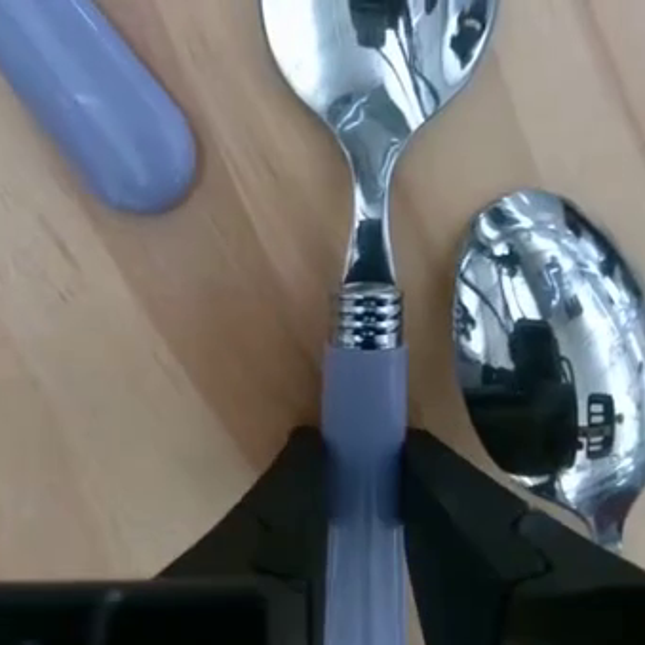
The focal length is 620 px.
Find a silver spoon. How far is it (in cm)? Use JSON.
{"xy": [560, 341], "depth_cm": 9.1}
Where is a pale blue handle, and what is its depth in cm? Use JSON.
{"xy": [92, 94], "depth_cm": 8.3}
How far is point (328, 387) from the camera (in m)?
0.091
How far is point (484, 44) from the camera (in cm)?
8.3
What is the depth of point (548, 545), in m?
0.065
